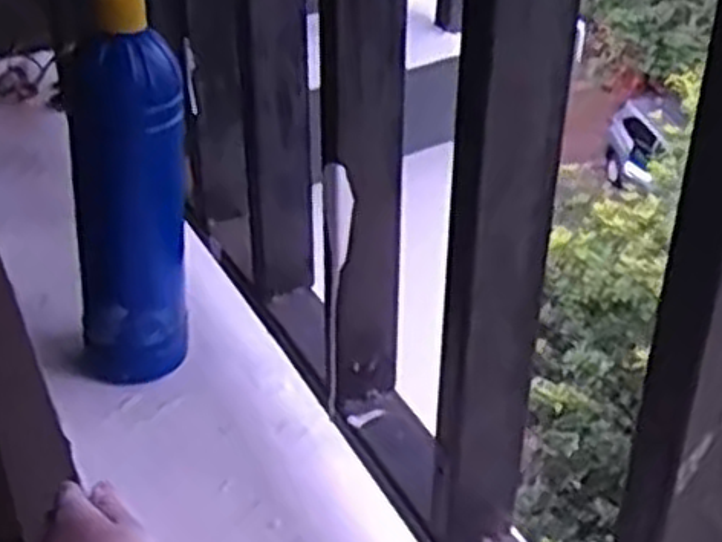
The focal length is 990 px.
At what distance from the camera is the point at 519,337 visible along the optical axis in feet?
1.349

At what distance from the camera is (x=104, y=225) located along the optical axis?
0.647 meters

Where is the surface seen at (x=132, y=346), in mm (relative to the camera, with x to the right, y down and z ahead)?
(-157, 52, 671)

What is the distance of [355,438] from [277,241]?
146 mm

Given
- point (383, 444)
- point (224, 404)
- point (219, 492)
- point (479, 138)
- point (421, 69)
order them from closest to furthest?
point (479, 138) → point (421, 69) → point (383, 444) → point (219, 492) → point (224, 404)

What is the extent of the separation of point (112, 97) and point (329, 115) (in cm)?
19.2

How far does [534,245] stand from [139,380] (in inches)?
15.42

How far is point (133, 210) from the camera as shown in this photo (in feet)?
2.092

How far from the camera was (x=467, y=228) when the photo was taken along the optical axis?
1.235ft

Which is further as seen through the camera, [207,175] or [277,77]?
[207,175]

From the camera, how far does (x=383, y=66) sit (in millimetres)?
459

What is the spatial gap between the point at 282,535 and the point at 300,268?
0.169 metres

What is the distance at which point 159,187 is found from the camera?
634 mm

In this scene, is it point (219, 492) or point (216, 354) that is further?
point (216, 354)

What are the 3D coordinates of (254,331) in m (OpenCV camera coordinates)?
(-0.081, 0.046, 0.749)

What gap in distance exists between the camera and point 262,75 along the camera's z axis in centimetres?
57.4

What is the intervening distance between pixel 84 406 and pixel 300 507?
0.176 meters

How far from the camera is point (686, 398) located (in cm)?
28.4

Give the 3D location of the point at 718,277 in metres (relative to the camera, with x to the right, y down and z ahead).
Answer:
(0.092, 0.002, 0.260)

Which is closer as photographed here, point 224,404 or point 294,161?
point 294,161

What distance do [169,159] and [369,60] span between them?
0.216 meters

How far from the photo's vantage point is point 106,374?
0.688 m

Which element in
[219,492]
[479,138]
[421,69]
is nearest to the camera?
[479,138]
